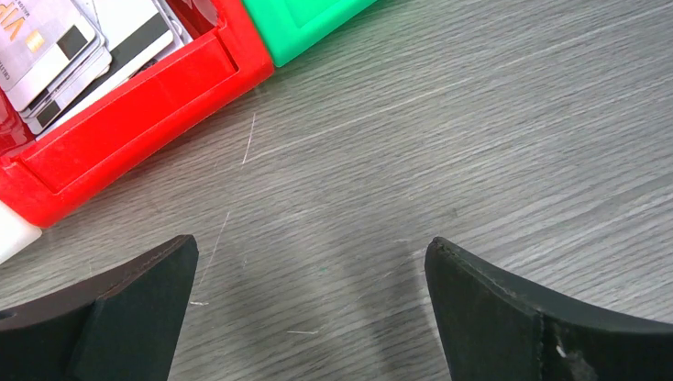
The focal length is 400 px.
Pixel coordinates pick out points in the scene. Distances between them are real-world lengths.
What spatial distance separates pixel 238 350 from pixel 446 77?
0.164 meters

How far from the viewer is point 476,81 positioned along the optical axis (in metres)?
0.206

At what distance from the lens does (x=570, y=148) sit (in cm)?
19.3

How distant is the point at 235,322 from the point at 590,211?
0.537 feet

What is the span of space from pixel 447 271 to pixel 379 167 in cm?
7.4

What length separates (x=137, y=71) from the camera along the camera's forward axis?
182mm

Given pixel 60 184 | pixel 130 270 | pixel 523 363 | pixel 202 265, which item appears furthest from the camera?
pixel 202 265

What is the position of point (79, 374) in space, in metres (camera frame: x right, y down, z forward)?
(-0.051, 0.036, 0.074)

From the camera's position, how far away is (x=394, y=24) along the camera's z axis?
219 millimetres

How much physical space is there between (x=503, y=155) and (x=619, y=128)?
0.190ft

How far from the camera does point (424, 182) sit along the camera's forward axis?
0.187m

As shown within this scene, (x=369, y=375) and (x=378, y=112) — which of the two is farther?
(x=378, y=112)

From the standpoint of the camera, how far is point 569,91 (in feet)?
0.667

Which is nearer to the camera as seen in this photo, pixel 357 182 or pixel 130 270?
pixel 130 270

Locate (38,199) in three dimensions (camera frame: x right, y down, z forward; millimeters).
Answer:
(-116, 4, 147)

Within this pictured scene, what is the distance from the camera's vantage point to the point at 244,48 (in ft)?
0.542

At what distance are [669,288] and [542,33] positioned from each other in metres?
0.135

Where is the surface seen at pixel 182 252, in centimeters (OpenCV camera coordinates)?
(-5.3, 2.2, 13.4)

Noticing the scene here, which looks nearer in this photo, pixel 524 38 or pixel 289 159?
pixel 289 159

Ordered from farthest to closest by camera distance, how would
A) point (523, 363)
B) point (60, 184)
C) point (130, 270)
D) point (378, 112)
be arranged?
point (378, 112) → point (60, 184) → point (130, 270) → point (523, 363)

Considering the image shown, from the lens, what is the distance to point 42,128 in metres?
0.181

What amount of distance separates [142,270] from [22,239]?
8.6cm

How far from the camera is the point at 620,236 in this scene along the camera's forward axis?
0.583 ft
